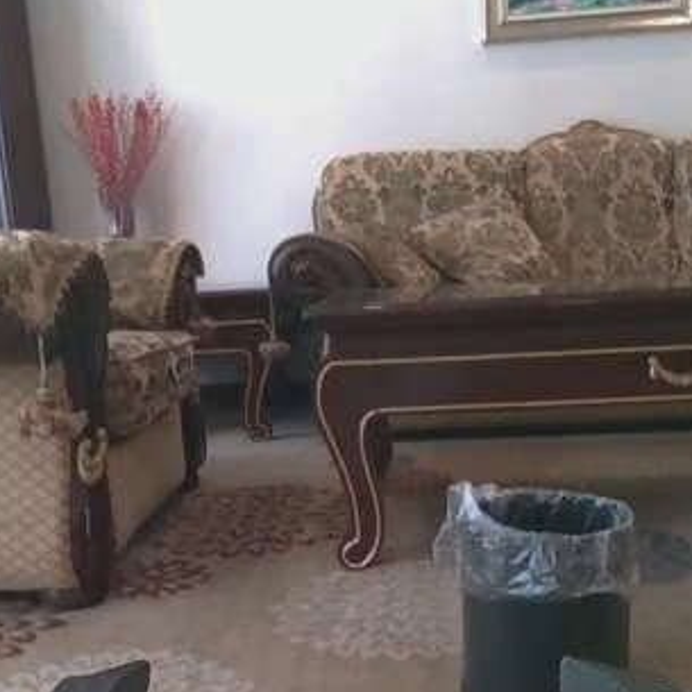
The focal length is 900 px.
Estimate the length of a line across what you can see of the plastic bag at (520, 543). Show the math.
Actual size ≈ 26.0 cm
Edges: (437, 538), (634, 551)
Size in the image = √((634 − 437)² + (551 − 538)²) = 197 px
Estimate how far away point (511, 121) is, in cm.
346.1
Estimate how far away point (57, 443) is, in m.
1.542
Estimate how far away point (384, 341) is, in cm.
164.9
